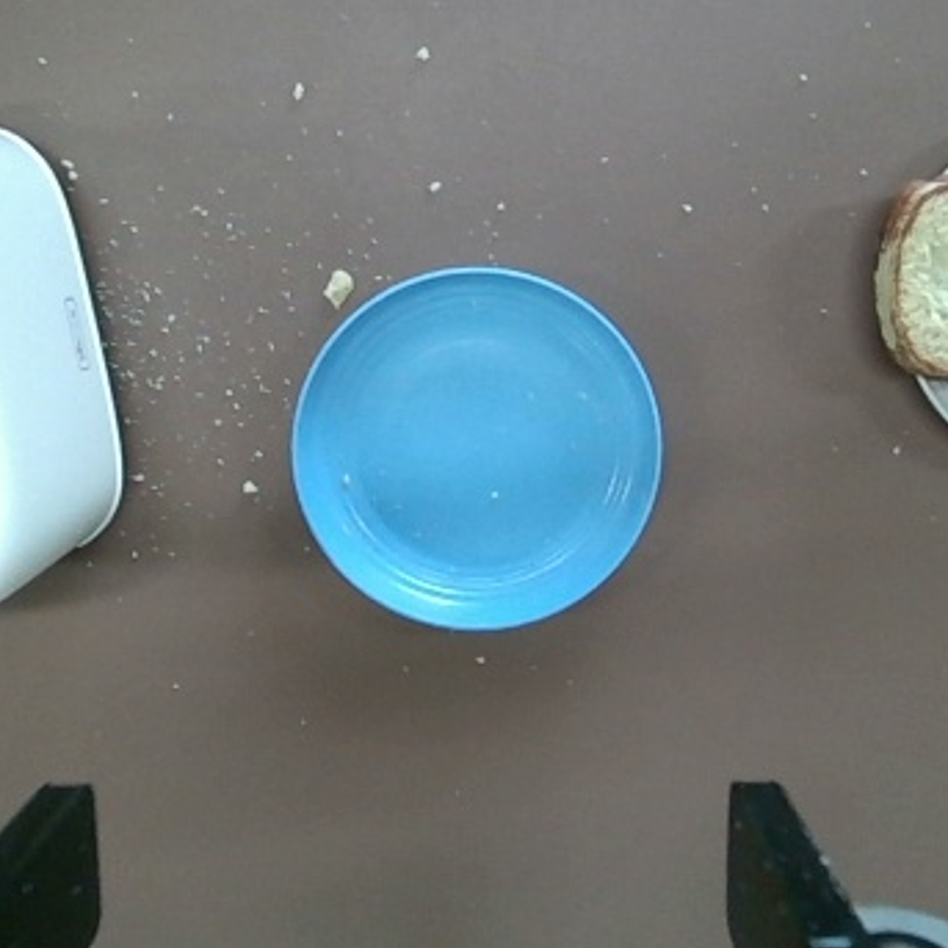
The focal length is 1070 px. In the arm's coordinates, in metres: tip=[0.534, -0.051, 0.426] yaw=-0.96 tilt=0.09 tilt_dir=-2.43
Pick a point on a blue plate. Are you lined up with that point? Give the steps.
Blue plate: pixel (479, 418)
Going straight down, the gripper lands at: (459, 378)
Gap right in the picture ≈ 0.011 m
Gap up in the picture ≈ -0.022 m
Picture right, in the arm's axes = (cos(yaw), sin(yaw)) = (cos(-0.96), sin(-0.96)) = (0.574, -0.819)
Picture up, in the arm's axes = (-sin(yaw), cos(yaw)) = (0.819, 0.574)
Move = gap right * picture right + gap up * picture up = 0.011 * (0.574, -0.819) + (-0.022) * (0.819, 0.574) = (-0.012, -0.022) m
Goal = tip + move = (0.534, -0.051) + (-0.012, -0.022) = (0.522, -0.073) m
Distance to move = sqrt((-0.012)^2 + (-0.022)^2) = 0.025 m
Lined up (within 0.02 m)? 0.025 >= 0.02, so no
